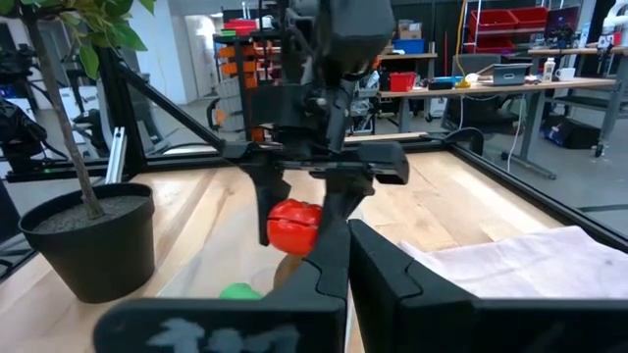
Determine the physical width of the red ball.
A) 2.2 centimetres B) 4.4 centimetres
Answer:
B
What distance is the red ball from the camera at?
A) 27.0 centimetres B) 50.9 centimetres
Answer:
A
